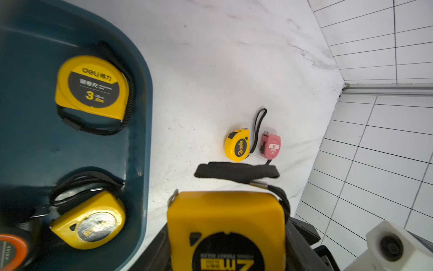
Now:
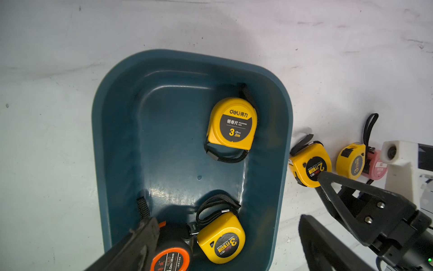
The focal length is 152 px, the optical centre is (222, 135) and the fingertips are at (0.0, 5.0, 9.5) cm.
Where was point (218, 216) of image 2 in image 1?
[85, 196]
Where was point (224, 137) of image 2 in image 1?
[78, 100]
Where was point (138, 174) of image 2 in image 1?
out of view
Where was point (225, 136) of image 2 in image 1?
[80, 99]
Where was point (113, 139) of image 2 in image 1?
out of view
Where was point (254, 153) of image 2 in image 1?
[133, 125]
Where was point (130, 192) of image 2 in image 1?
out of view
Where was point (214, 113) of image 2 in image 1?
[60, 69]
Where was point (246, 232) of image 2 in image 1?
[128, 211]
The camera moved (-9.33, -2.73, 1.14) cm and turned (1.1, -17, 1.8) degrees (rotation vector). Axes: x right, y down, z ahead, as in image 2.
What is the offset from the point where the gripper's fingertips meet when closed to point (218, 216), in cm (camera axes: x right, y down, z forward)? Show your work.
In image 1: (85, 196)
Lens distortion: small
Corrected for the turn = (85, 196) rotated by (-1.1, 17, -1.8) degrees = (152, 191)
Parallax in x = 152 - 218 = -66 px
Pixels from centre = 152 - 222 = -70 px
Depth = (focal length * move right - pixels from centre * move ahead) / parallax = (152 * (-9.33) - (-70) * 1.14) / (-66) = (-1418.16 - (-79.8)) / (-66) = -1338.36 / (-66) = 20.3 cm
Right of the camera: about -0.5 cm
Down from the camera: about 10.1 cm
Offset = (right, down, depth) - fingertips = (-0.5, 10.1, 20.3) - (0.0, 5.0, 9.5) = (-0.5, 5.1, 10.8) cm
Between the fingers? no
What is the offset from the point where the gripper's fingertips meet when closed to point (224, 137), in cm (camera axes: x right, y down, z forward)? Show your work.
In image 1: (78, 100)
Lens distortion: small
Corrected for the turn = (78, 100) rotated by (-1.1, 17, -1.8) degrees = (146, 112)
Parallax in x = 146 - 224 = -78 px
Pixels from centre = 146 - 222 = -76 px
Depth = (focal length * move right - pixels from centre * move ahead) / parallax = (152 * (-9.33) - (-76) * 1.14) / (-78) = (-1418.16 - (-86.64)) / (-78) = -1331.52 / (-78) = 17.1 cm
Right of the camera = (x - centre x) * depth / focal length = (224 - 222) * 17.1 / 152 = 0.2 cm
Down from the camera = (y - centre y) * depth / focal length = (137 - 135) * 17.1 / 152 = 0.2 cm
Offset = (right, down, depth) - fingertips = (0.2, 0.2, 17.1) - (0.0, 5.0, 9.5) = (0.2, -4.8, 7.6) cm
Between the fingers? no
